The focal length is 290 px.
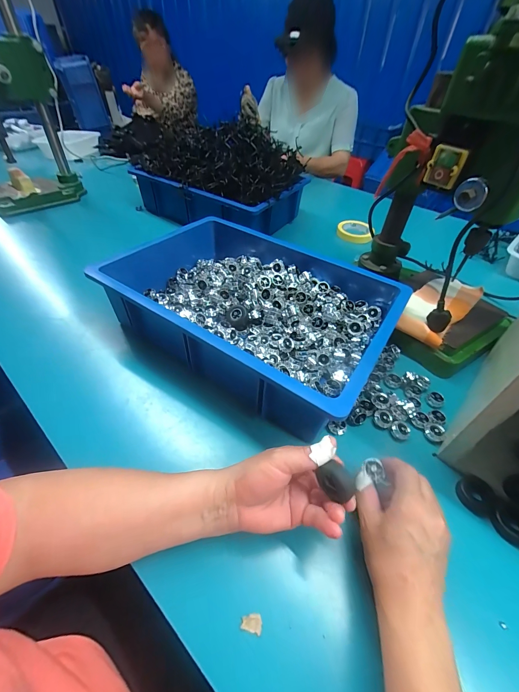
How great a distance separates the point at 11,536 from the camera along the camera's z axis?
0.790ft

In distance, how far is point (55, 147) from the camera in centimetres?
113.3

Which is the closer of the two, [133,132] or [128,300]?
[128,300]

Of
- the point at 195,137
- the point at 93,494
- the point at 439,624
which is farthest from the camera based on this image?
the point at 195,137

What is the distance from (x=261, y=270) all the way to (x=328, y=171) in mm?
1145

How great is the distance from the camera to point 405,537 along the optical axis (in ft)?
0.840

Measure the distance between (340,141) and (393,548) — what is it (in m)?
1.614

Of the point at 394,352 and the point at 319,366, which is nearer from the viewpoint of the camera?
the point at 319,366

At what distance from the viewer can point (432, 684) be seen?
7.83 inches

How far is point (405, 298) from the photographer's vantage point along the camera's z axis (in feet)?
1.536

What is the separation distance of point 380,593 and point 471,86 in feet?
1.967

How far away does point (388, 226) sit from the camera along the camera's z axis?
605 mm

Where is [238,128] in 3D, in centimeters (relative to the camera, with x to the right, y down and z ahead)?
(-6.1, -63.4, 82.8)

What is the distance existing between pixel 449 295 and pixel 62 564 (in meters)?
0.682

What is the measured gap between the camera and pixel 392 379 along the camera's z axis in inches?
18.76

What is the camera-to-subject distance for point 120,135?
172.2cm

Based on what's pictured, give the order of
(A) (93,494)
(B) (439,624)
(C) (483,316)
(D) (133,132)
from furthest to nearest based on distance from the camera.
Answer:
(D) (133,132), (C) (483,316), (A) (93,494), (B) (439,624)

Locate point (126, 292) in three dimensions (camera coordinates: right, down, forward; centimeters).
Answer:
(-20.1, -8.2, 43.2)

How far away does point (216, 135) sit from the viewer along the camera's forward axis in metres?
0.848

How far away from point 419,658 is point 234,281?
0.520 meters

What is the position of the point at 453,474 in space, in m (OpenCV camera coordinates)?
(0.250, 0.165, 0.375)

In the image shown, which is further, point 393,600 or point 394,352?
point 394,352

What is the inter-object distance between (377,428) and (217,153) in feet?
2.645
